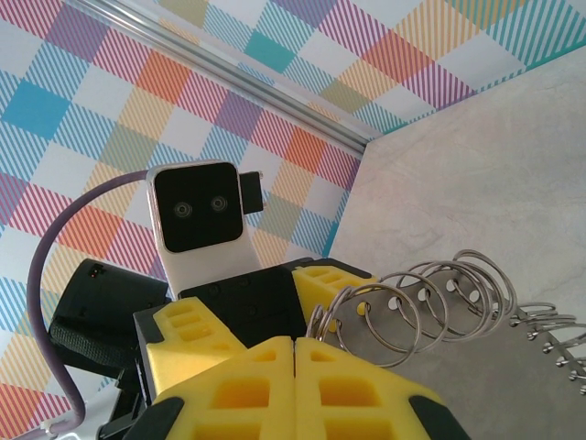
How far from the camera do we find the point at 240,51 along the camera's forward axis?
72.3 centimetres

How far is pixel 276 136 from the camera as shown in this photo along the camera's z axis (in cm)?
83.7

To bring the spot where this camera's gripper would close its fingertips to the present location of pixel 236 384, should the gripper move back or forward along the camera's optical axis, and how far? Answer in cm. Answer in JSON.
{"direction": "back", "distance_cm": 2.2}

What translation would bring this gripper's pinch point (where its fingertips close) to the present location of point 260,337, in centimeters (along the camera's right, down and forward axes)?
(-1.5, 2.3, 8.5)

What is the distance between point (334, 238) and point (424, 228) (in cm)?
28.1

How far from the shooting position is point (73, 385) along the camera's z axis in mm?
244

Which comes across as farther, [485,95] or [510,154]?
[485,95]

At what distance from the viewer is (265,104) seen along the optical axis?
2.714 feet

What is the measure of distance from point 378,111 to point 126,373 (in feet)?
2.216

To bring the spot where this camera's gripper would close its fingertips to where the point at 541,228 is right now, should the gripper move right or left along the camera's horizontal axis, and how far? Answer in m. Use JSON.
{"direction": "right", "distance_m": 0.263}

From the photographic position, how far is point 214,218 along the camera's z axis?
18.1 cm

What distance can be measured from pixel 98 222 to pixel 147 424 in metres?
0.737

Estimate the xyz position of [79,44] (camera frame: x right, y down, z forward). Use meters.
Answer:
(-0.414, -0.349, 0.704)

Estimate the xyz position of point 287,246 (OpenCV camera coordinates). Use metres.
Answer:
(-0.002, 0.057, 0.835)

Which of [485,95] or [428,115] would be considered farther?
[428,115]

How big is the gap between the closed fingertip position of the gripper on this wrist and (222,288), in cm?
8.9

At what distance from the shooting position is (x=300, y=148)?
33.73 inches

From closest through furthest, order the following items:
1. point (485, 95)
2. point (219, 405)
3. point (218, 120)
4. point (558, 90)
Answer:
point (219, 405)
point (558, 90)
point (485, 95)
point (218, 120)

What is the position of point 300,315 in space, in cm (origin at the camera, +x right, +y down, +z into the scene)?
(0.6, 4.7, 17.8)

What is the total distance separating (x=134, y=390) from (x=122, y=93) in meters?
0.659

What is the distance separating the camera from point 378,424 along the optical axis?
5.7 cm

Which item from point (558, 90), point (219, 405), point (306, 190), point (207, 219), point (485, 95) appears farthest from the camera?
point (306, 190)

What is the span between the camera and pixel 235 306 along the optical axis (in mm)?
176

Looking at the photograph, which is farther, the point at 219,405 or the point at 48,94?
the point at 48,94

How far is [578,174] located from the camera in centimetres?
36.1

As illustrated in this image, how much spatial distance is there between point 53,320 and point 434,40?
565mm

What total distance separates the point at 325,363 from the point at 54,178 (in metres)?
0.766
